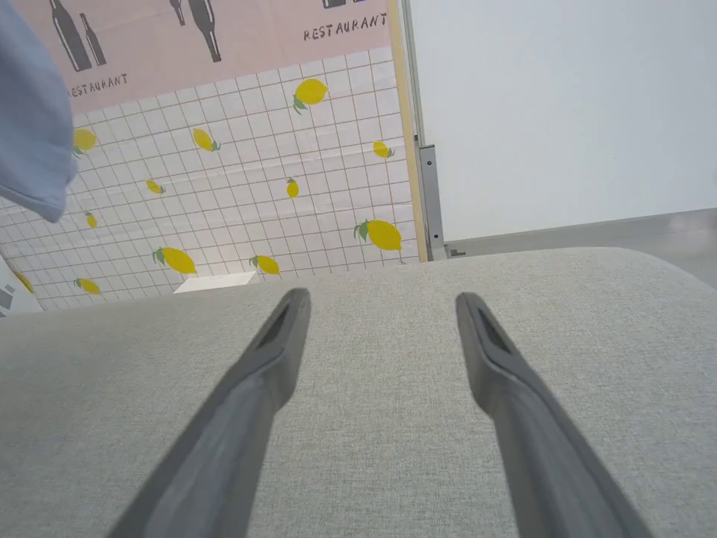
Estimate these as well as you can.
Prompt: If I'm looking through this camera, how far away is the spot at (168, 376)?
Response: around 0.328 m

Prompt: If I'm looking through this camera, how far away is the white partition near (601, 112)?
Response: around 0.924 m

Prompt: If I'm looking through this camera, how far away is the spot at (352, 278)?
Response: around 0.448 m

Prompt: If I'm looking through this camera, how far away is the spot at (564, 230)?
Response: around 1.088 m

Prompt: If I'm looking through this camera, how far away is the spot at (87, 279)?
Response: around 1.142 m

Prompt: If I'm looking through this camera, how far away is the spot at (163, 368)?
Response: around 0.342 m

